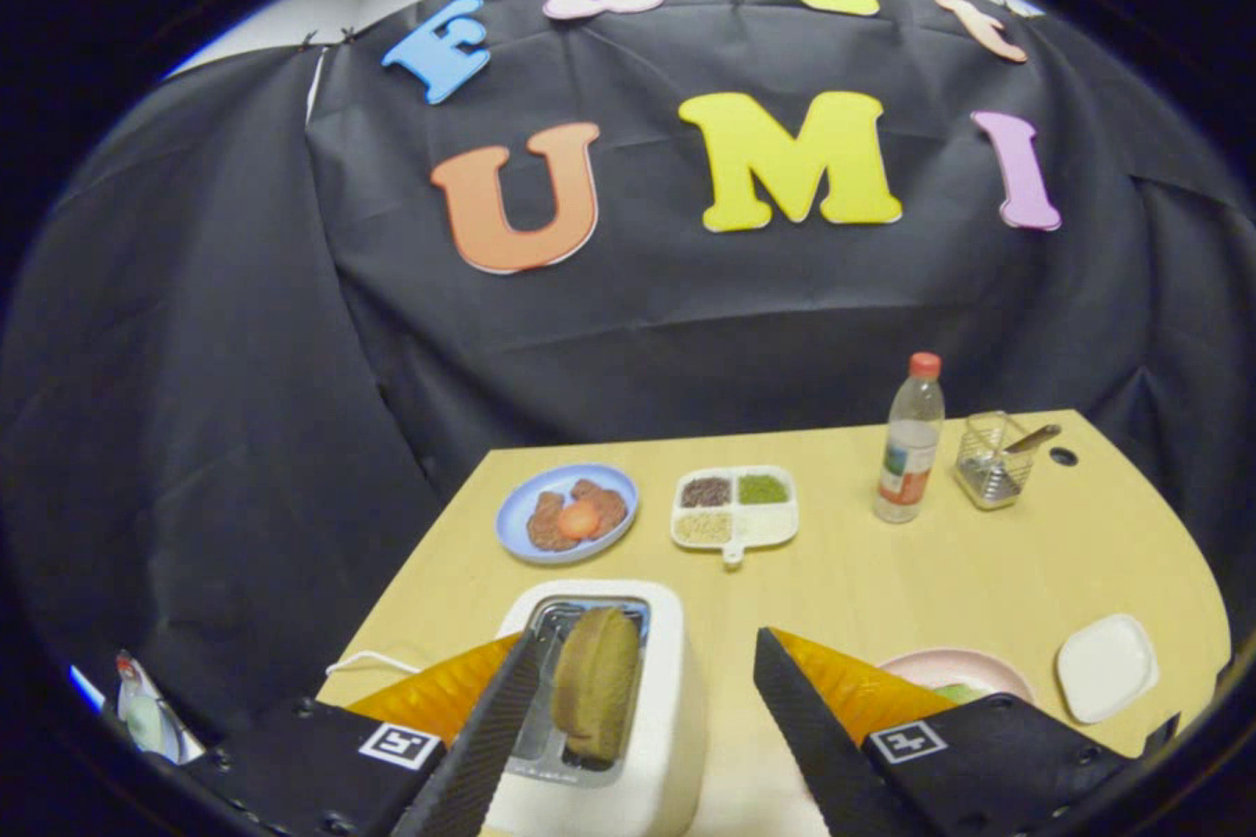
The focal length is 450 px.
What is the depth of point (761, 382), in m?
0.815
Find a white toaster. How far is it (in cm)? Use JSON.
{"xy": [648, 766], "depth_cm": 15.9}
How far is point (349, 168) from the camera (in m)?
0.549
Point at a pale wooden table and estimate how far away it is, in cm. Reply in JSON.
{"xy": [870, 585], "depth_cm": 41.7}
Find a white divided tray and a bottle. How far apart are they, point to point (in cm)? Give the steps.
White divided tray: pixel (777, 526), depth ≈ 51.2 cm
Bottle: pixel (909, 442), depth ≈ 43.4 cm
Difference in the image plane ≈ 17.5 cm
Depth difference = 51.2 - 43.4 = 7.8 cm
Distance = √(difference in the image plane² + depth difference²) = √(17.5² + 7.8²) = 19.2 cm
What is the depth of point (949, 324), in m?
0.713
